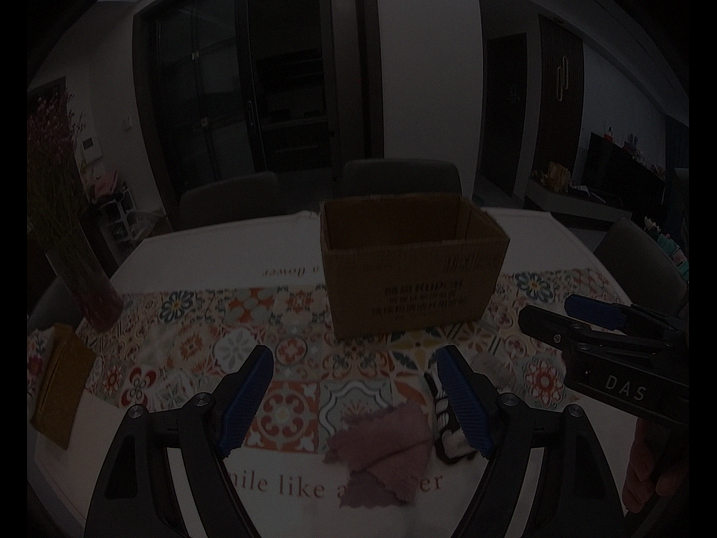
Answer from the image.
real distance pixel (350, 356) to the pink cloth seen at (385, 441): 13.7 centimetres
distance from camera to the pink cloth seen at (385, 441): 22.7 centimetres
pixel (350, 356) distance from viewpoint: 34.2 centimetres
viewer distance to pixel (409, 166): 69.5 centimetres
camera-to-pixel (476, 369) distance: 28.4 centimetres
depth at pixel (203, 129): 121.1 centimetres
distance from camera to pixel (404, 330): 35.9 centimetres
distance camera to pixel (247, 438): 25.0 centimetres
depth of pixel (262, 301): 43.3 centimetres
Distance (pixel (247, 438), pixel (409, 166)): 75.7 centimetres
